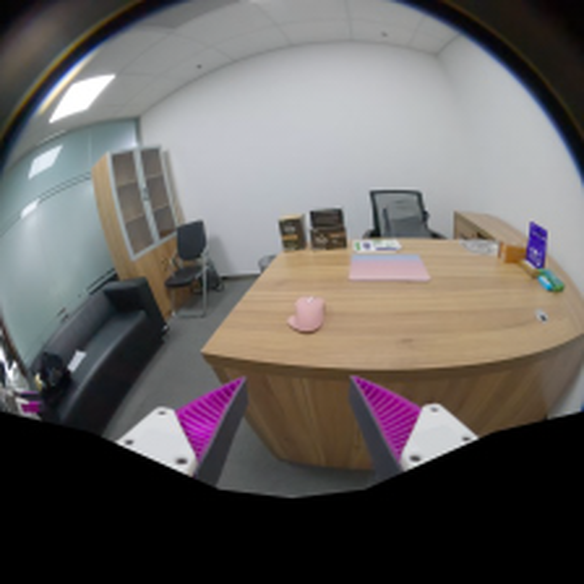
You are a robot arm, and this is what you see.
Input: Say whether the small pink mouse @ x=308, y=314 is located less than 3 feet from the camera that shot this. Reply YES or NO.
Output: YES.
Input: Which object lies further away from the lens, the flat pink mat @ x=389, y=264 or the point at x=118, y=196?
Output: The point at x=118, y=196 is farther.
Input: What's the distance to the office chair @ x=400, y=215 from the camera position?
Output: 4.6 feet from the camera.
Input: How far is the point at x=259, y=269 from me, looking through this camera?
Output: Estimated at 8.3 feet.
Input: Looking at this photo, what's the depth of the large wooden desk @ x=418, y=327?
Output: The depth is 1.5 feet.
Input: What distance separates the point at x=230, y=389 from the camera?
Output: About 0.4 feet from the camera.
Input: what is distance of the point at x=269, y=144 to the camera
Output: Maybe 6.0 feet.
